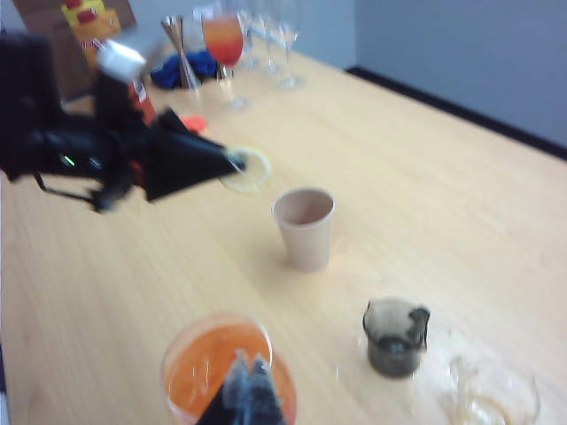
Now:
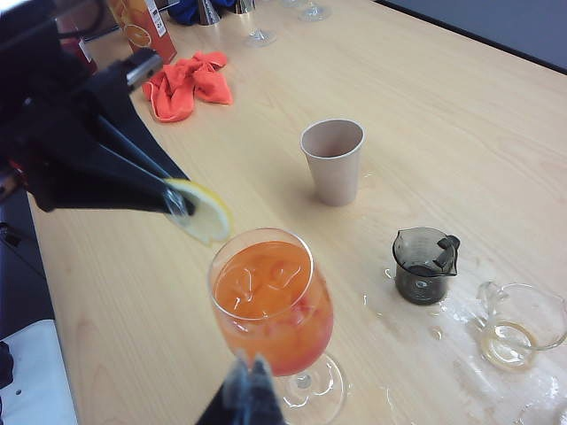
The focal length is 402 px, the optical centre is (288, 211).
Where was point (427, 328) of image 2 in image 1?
[399, 405]
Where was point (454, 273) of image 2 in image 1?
[425, 346]
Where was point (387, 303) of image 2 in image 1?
[358, 375]
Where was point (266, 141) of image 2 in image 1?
[240, 204]
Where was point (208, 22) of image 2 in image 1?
[189, 87]
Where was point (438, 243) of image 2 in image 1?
[409, 314]
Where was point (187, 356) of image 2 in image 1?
out of view
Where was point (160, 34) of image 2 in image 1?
[141, 98]
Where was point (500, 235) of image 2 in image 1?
[470, 305]
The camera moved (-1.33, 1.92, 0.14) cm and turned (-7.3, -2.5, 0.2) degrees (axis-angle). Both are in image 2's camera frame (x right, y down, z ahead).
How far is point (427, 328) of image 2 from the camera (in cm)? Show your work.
Match in image 1: (399, 405)
Lens distortion: small
Corrected for the turn = (399, 405) rotated by (7.3, 2.5, -0.2) degrees = (413, 347)
Disparity in y = 347 - 328 = 19 px
Pixels from centre = 347 - 211 = 136 px
Depth = (focal length · move down - pixels from centre · move ahead) / disparity = (402 · 1.92 - 136 · 0.14) / 19 = (771.84 - 19.04) / 19 = 752.8 / 19 = 39.6 cm
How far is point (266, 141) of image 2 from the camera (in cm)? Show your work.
Match in image 1: (240, 204)
Lens distortion: small
Corrected for the turn = (240, 204) rotated by (7.3, 2.5, -0.2) degrees = (257, 153)
Disparity in y = 153 - 141 = 12 px
Pixels from centre = 153 - 211 = -58 px
Depth = (focal length · move down - pixels from centre · move ahead) / disparity = (402 · 1.92 - (-58) · 0.14) / 12 = (771.84 - (-8.12)) / 12 = 779.96 / 12 = 65.0 cm
